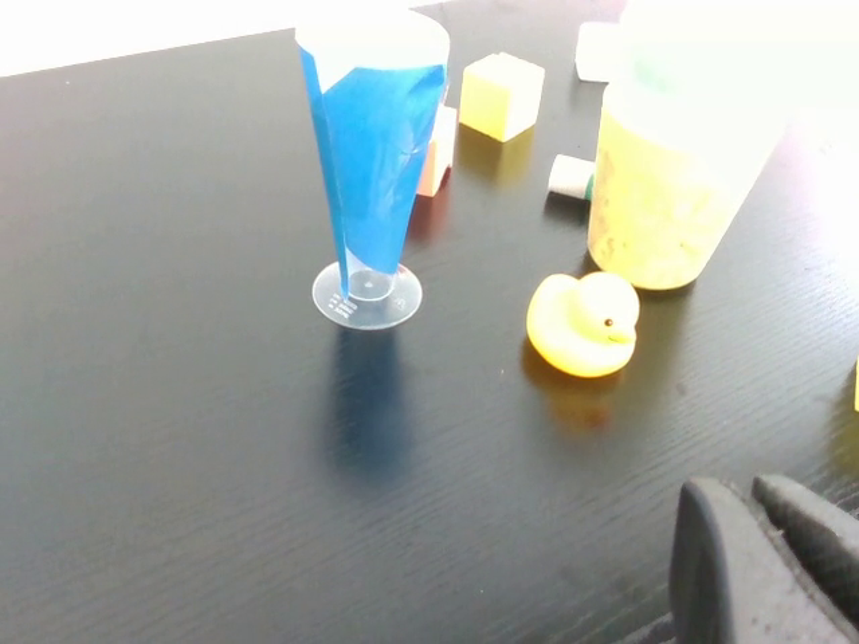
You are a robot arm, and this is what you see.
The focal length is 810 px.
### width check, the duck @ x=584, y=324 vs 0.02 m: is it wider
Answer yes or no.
Yes.

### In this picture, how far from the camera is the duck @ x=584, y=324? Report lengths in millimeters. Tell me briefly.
The range from the camera to the duck @ x=584, y=324 is 352 mm.

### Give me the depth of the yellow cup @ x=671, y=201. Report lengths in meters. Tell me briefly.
Along the camera's viewing axis, the yellow cup @ x=671, y=201 is 0.380 m out.

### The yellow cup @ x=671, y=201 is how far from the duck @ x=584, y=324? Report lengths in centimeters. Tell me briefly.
As the crow flies, the duck @ x=584, y=324 to the yellow cup @ x=671, y=201 is 7.8 cm.

